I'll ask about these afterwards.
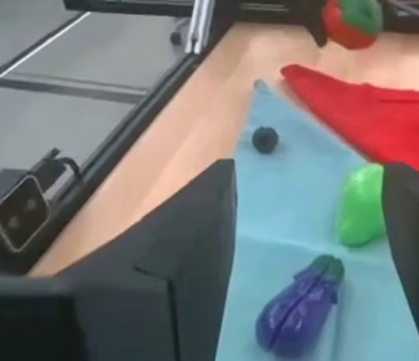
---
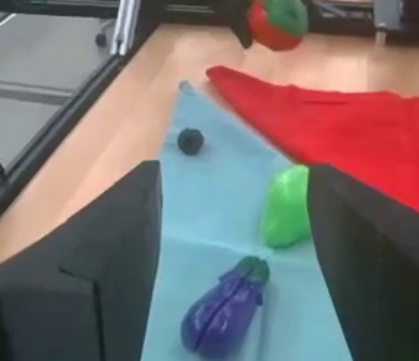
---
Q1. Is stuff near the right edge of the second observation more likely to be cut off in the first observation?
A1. Yes.

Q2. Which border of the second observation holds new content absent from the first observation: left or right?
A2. Right.

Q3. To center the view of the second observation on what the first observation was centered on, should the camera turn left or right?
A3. Left.

